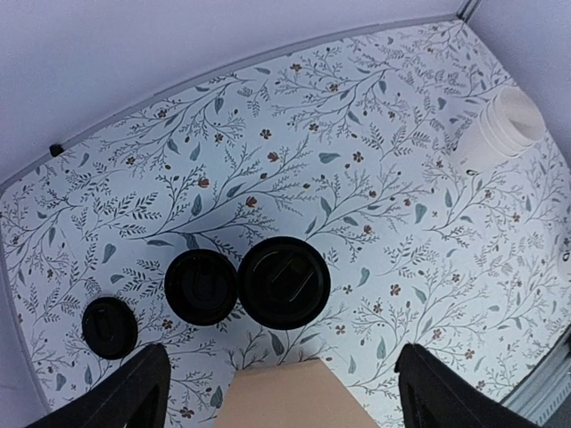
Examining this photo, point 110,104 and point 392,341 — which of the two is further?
point 110,104

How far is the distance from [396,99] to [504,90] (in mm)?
198

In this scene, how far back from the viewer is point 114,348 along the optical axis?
1.097ft

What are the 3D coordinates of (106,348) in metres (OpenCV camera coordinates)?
(-0.237, 0.186, 0.333)

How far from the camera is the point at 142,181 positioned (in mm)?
416

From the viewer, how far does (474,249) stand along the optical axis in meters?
0.410

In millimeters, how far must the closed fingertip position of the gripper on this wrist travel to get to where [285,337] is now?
296

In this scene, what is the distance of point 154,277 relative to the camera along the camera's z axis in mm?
380

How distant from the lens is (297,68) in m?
0.484

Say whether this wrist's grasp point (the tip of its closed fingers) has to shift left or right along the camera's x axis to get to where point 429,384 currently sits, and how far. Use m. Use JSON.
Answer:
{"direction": "right", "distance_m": 0.041}

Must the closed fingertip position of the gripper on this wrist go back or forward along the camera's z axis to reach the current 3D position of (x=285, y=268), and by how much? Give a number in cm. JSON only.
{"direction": "forward", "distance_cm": 17.7}

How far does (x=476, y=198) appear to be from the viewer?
1.424 ft

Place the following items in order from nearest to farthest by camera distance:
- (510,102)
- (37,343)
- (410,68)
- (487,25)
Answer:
(510,102), (37,343), (410,68), (487,25)

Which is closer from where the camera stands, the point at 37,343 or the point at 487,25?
the point at 37,343

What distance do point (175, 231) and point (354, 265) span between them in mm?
248

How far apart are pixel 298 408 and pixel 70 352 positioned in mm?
357

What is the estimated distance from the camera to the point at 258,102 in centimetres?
46.0

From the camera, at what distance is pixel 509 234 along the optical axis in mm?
420

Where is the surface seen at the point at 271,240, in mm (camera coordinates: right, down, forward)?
(-11, 29, 285)

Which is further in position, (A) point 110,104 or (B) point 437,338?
(A) point 110,104

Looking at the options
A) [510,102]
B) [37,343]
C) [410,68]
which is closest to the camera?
[510,102]

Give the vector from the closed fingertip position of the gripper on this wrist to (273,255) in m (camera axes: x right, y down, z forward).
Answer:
(-0.009, -0.010, 0.180)

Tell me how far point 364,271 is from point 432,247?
0.114 metres

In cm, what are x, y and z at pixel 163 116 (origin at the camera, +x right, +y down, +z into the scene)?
(-19.1, -15.0, 44.8)

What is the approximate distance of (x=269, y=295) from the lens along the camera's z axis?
0.263m

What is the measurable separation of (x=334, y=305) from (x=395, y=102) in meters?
0.345

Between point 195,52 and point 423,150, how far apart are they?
40.0 centimetres
